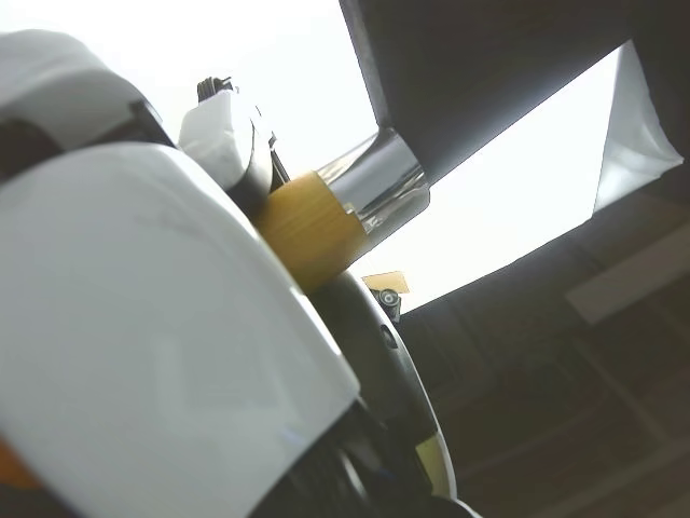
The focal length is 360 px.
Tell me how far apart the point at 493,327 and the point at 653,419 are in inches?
30.40

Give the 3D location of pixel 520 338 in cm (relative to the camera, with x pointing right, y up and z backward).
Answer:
(82.7, -24.8, -182.2)

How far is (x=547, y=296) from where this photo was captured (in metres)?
1.79

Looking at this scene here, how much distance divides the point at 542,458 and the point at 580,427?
0.724 feet

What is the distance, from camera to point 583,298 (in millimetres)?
1626

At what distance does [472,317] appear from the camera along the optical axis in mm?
1951

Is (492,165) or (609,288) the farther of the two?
(609,288)

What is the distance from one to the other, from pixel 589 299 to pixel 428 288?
132.9cm

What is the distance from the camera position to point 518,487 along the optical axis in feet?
5.33

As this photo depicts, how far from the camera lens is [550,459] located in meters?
1.61

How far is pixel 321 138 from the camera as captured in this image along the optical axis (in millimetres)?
367

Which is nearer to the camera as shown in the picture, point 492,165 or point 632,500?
point 492,165

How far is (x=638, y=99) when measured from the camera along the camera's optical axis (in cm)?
46.8

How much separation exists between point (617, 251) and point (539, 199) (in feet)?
4.62

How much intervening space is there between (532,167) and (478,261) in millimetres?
189

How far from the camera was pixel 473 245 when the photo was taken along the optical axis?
0.61 meters

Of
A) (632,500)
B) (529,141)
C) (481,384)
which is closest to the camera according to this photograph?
(529,141)

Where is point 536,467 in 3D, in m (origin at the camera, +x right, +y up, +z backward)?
(0.824, -0.825, -1.621)

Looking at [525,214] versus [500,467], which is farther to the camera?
[500,467]

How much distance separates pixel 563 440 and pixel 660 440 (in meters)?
0.36

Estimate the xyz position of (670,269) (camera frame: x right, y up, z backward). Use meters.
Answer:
(1.343, 0.089, -1.494)

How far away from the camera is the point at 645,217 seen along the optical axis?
1616 mm

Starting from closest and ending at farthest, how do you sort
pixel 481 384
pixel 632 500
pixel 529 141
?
pixel 529 141
pixel 632 500
pixel 481 384
